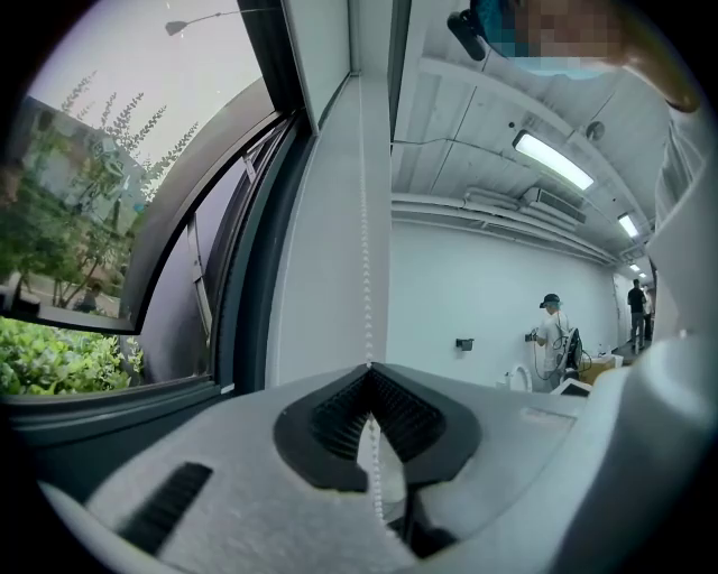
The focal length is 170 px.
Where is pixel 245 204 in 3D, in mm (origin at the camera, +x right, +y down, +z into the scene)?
(-229, -160, 274)

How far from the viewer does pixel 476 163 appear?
132.0 cm

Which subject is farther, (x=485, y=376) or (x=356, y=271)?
(x=485, y=376)

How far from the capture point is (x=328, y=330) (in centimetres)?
29.7

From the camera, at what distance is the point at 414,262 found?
190.6 centimetres

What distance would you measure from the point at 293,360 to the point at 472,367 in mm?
2062

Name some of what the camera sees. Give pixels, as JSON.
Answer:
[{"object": "chain", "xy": [365, 247]}]

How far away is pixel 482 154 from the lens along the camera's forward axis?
47.06 inches

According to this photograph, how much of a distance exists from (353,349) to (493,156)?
212.5 centimetres

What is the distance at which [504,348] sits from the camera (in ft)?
5.369

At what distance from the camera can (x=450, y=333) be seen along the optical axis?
1713mm

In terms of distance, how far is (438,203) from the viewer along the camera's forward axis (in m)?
1.555

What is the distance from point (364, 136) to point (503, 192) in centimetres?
221.5

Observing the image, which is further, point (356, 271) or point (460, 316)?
point (460, 316)

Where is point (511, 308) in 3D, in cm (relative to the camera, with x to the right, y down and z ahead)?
(191.5, 29.6, 175.4)

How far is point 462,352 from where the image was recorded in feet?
5.429

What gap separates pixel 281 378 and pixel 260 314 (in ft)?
0.419

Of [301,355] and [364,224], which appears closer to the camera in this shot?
[301,355]
